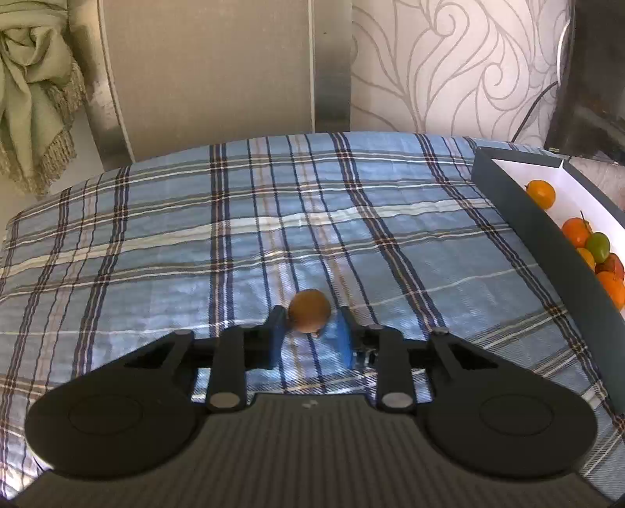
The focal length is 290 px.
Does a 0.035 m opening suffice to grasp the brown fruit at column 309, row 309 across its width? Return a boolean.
True
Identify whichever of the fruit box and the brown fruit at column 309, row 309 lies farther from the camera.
The fruit box
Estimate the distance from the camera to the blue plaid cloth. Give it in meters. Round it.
About 0.23 m
